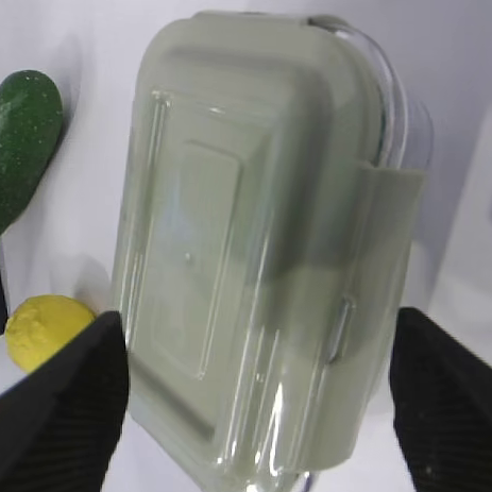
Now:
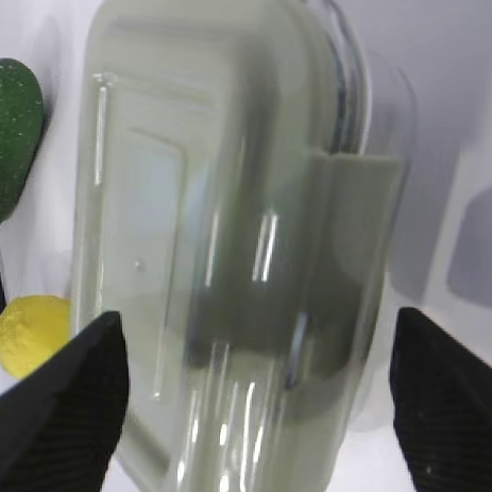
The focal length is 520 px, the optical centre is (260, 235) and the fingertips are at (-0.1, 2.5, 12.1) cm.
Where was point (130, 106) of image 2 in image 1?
[187, 122]
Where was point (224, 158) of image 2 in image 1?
[281, 169]
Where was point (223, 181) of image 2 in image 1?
[280, 187]
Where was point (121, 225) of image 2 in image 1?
[172, 223]
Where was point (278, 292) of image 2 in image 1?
[325, 280]
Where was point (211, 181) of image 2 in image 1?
[268, 187]
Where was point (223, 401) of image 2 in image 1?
[270, 375]
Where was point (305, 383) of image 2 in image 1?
[342, 358]
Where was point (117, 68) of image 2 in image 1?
[174, 88]
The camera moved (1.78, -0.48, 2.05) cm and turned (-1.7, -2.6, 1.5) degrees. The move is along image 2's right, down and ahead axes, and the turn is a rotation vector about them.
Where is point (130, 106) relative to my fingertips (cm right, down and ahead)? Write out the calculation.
In image 1: (187, 122)
Lens distortion: small
With the camera's turn undone = (187, 122) rotated by (1.7, 2.6, -1.5) degrees = (207, 108)
Shift in x = 207 - 130 = 77 px
Pixels from centre = 207 - 260 = -53 px
Depth = (focal length * move right - pixels from centre * move ahead) / shift = (520 * 1.78 - (-53) * 2.05) / 77 = (925.6 - (-108.65)) / 77 = 1034.25 / 77 = 13.4 cm
Right of the camera = (x - centre x) * depth / focal length = (130 - 260) * 13.4 / 520 = -3.4 cm
Down from the camera = (y - centre y) * depth / focal length = (106 - 235) * 13.4 / 520 = -3.3 cm
Offset = (right, down, depth) - fingertips = (-3.4, -3.3, 13.4) - (-0.1, 2.5, 12.1) = (-3.3, -5.8, 1.3) cm
Between the fingers? no
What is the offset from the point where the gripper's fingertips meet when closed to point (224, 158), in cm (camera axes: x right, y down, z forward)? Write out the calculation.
In image 1: (281, 169)
Lens distortion: small
With the camera's turn undone = (281, 169) rotated by (1.7, 2.6, -1.5) degrees = (303, 152)
Shift in x = 303 - 224 = 79 px
Pixels from centre = 303 - 260 = 43 px
Depth = (focal length * move right - pixels from centre * move ahead) / shift = (520 * 1.78 - 43 * 2.05) / 79 = (925.6 - 88.15) / 79 = 837.45 / 79 = 10.6 cm
Right of the camera = (x - centre x) * depth / focal length = (224 - 260) * 10.6 / 520 = -0.7 cm
Down from the camera = (y - centre y) * depth / focal length = (158 - 235) * 10.6 / 520 = -1.6 cm
Offset = (right, down, depth) - fingertips = (-0.7, -1.6, 10.6) - (-0.1, 2.5, 12.1) = (-0.6, -4.1, -1.5) cm
Between the fingers? no
